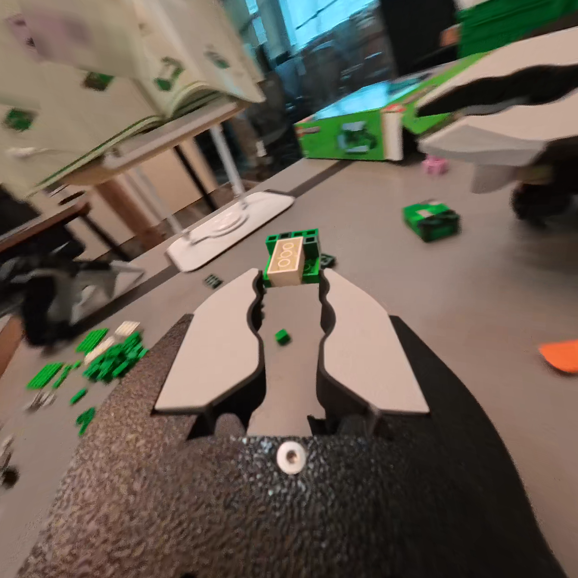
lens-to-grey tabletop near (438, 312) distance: 17.7 centimeters
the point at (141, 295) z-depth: 37.1 centimeters
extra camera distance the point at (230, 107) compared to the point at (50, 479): 17.7 centimeters
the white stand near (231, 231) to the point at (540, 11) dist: 60.6 centimeters
